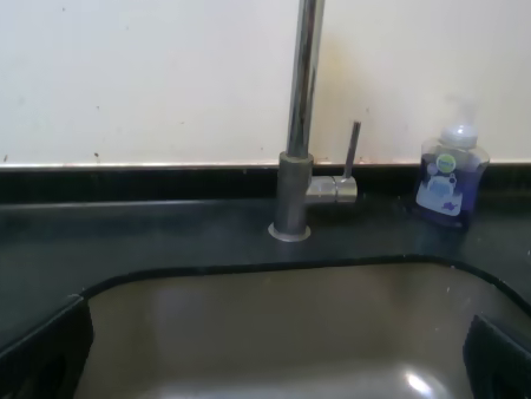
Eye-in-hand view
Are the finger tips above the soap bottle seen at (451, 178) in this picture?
Nope.
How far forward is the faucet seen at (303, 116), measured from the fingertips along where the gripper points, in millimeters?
Around 316 mm.
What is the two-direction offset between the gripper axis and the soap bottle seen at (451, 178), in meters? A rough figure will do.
Right: 0.21 m, down: 0.14 m.
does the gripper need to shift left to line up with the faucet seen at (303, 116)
Nope.
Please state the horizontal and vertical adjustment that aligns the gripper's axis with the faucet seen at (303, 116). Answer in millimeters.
Right: 20 mm, down: 48 mm.
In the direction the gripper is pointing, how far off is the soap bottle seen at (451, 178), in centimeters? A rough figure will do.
Around 36 cm.
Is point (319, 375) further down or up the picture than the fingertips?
Down.
